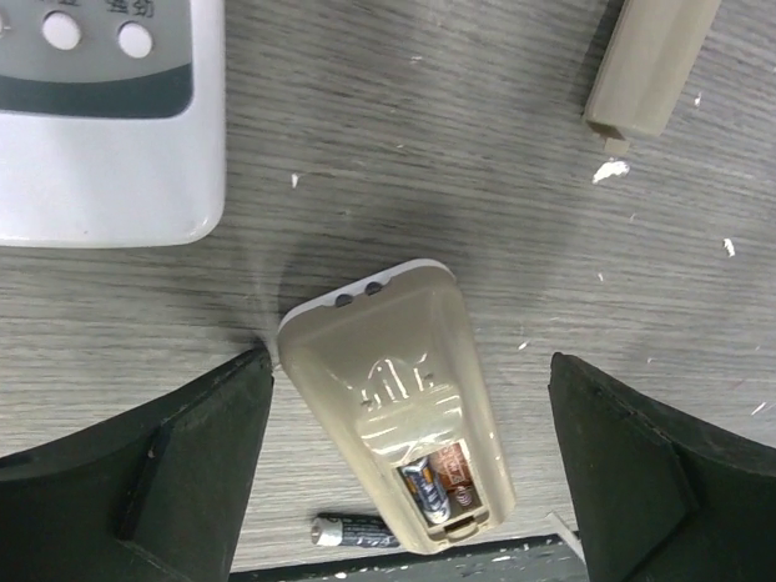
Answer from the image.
Find the distance between the loose battery and the camera.
=> 0.208 meters
Measure how far the remote control is from the gripper's fingertips.
=> 0.012 meters
How far across, left or right, is the loose battery from the jaws?
=> Left by 0.022 meters
